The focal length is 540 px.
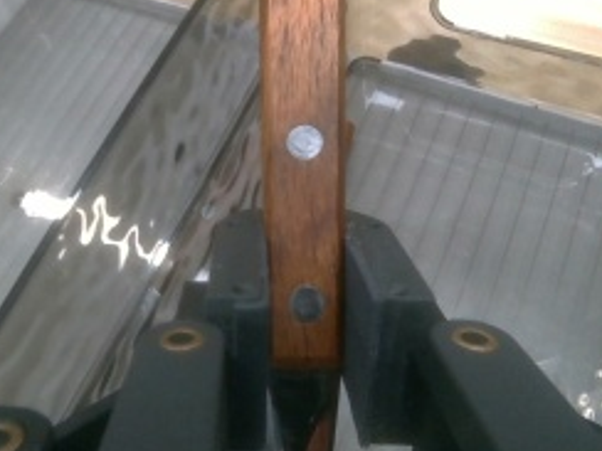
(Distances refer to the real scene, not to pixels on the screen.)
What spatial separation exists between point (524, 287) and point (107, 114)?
0.641 feet

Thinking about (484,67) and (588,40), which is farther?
(484,67)

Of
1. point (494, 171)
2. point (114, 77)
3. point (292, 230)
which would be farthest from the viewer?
point (114, 77)

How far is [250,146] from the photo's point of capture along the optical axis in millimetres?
170

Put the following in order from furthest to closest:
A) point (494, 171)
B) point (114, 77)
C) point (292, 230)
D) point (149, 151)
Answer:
point (114, 77) > point (494, 171) > point (149, 151) > point (292, 230)

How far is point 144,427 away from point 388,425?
0.114 feet

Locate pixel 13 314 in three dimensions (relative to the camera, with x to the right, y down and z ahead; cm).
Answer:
(-7.6, 2.4, 13.6)

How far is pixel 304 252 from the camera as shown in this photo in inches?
3.16

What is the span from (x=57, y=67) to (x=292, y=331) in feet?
0.78

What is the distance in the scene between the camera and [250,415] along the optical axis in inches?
2.71

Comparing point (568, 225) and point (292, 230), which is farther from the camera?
point (568, 225)

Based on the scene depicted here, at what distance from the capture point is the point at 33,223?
227mm

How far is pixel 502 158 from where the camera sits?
0.23m

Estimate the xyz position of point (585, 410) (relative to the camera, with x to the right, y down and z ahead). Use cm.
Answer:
(9.7, 6.3, 19.3)

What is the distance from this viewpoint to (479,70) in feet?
0.77

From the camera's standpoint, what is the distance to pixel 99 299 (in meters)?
0.18

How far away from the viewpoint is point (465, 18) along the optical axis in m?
0.22

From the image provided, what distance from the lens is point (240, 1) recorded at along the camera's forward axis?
0.20 metres

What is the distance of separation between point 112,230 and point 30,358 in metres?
0.05

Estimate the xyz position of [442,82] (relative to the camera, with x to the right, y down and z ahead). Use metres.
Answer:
(0.063, -0.064, 0.246)

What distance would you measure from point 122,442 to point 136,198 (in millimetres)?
138

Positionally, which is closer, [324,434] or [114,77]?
[324,434]
